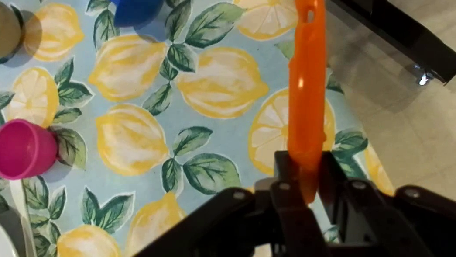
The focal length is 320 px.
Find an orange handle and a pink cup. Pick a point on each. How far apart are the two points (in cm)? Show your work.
Orange handle: pixel (306, 80), depth ~ 14.6 cm
Pink cup: pixel (25, 145), depth ~ 34.0 cm
Gap across the image ~ 26.6 cm
Depth gap = 34.0 - 14.6 = 19.4 cm
Total distance = sqrt(gap across the image**2 + depth gap**2) = sqrt(26.6**2 + 19.4**2) = 32.9 cm
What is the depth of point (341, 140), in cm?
26.3
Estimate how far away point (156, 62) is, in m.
0.320
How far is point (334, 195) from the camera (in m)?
0.136
